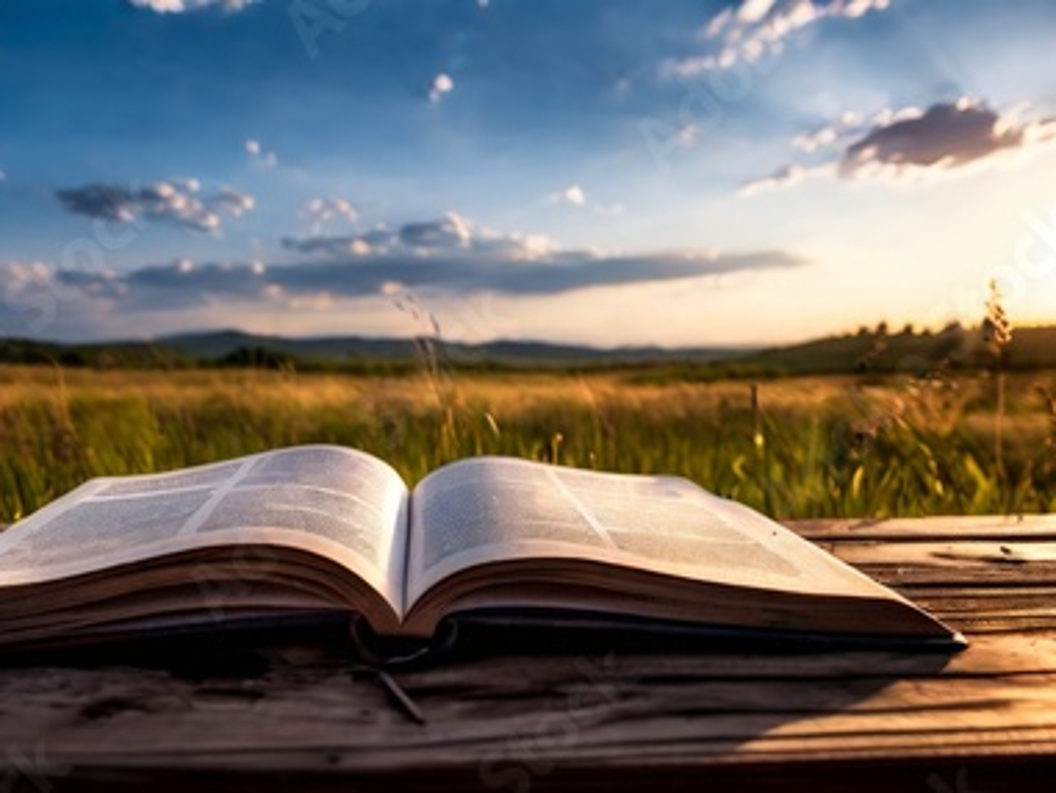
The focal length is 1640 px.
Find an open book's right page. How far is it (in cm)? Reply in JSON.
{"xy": [605, 530], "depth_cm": 46.4}
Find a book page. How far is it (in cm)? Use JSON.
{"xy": [209, 514], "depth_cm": 46.5}
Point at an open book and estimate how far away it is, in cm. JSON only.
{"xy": [367, 564], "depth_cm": 43.7}
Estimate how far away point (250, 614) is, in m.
0.429
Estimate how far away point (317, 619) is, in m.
0.429
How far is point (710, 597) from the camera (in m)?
0.433
